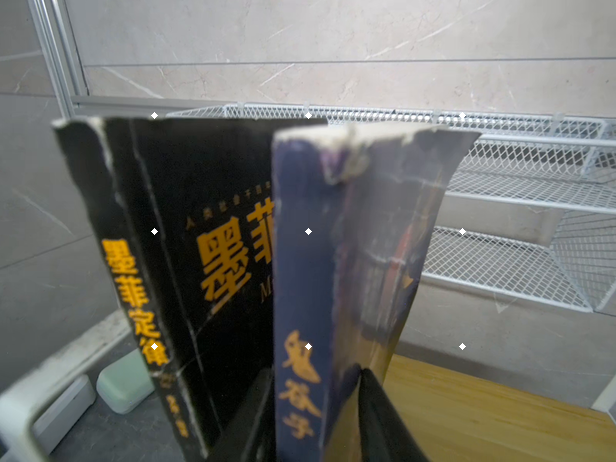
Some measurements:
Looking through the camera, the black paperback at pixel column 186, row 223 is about 8.0 centimeters away.
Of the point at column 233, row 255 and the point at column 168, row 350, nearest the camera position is the point at column 168, row 350.
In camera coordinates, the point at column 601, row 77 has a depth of 24.5 centimeters.
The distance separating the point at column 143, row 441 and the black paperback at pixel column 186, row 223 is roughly 46.5 centimeters.
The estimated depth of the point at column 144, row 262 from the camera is 6.8 centimeters.
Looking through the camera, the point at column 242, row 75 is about 38.0 centimeters away.
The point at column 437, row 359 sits 41.3 centimeters from the camera.
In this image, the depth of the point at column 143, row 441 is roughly 38.4 centimeters.
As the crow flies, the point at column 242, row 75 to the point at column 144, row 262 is 38.4 centimeters.
